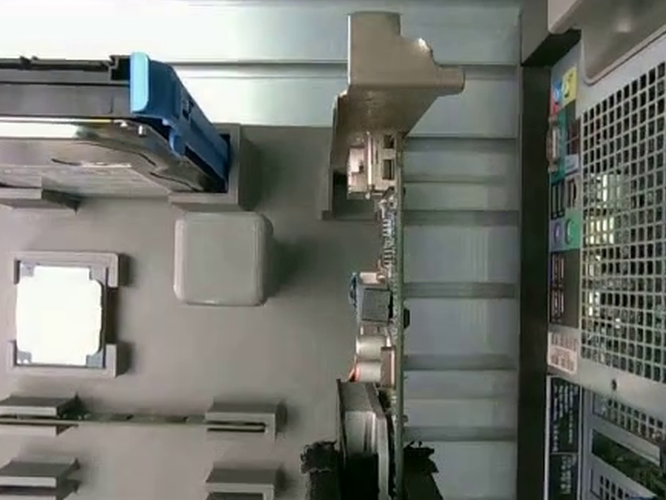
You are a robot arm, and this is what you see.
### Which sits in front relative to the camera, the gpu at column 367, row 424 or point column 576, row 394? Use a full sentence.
The nearer to the camera, of the gpu at column 367, row 424 and point column 576, row 394, is the gpu at column 367, row 424.

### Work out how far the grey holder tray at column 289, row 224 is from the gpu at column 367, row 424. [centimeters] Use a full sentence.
The grey holder tray at column 289, row 224 and the gpu at column 367, row 424 are 19.6 cm apart.

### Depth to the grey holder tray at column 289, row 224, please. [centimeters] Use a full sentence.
Relative to the camera, the grey holder tray at column 289, row 224 sits at a depth of 32.6 cm.

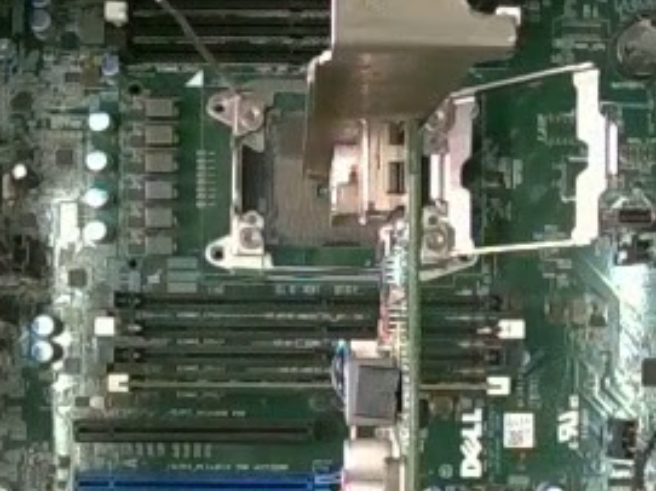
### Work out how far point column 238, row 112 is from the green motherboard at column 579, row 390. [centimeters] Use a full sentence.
Point column 238, row 112 and the green motherboard at column 579, row 390 are 16.8 cm apart.

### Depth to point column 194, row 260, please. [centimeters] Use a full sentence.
Relative to the camera, point column 194, row 260 sits at a depth of 36.6 cm.

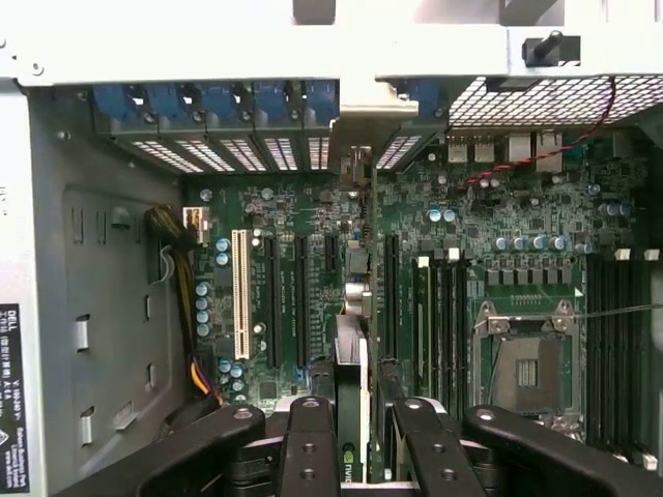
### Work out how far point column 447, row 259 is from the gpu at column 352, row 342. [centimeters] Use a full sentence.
Point column 447, row 259 and the gpu at column 352, row 342 are 14.8 cm apart.

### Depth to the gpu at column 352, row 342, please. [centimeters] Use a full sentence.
Relative to the camera, the gpu at column 352, row 342 sits at a depth of 14.5 cm.

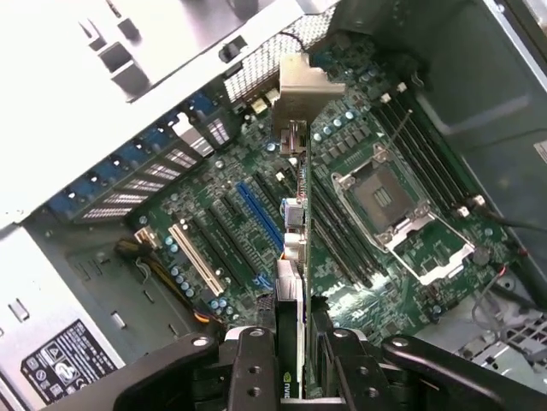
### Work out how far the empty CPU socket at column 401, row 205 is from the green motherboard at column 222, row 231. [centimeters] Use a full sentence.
The empty CPU socket at column 401, row 205 and the green motherboard at column 222, row 231 are 19.3 cm apart.

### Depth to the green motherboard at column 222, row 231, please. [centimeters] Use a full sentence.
Relative to the camera, the green motherboard at column 222, row 231 sits at a depth of 35.2 cm.

